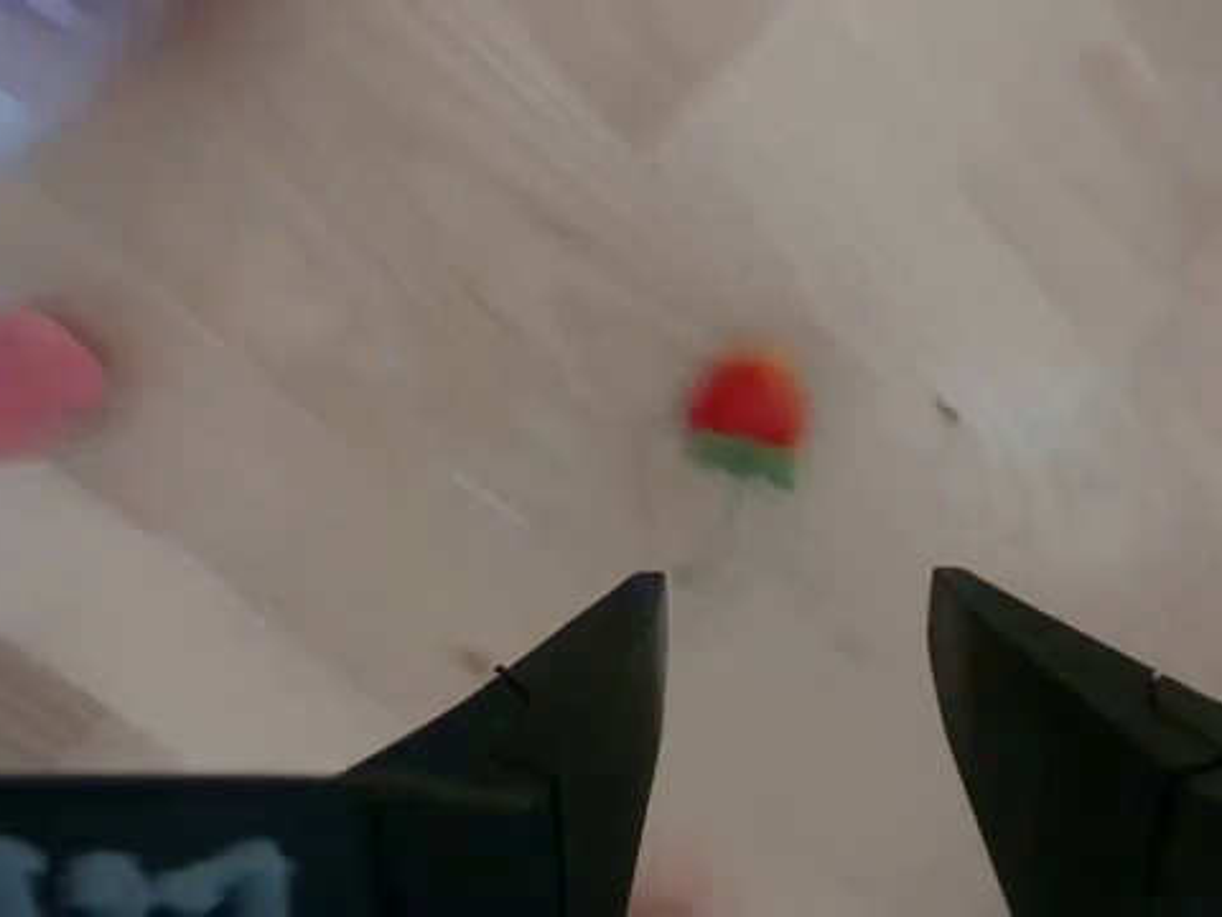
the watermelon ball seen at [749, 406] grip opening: 28 millimeters.
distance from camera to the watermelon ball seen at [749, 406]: 189 millimeters.
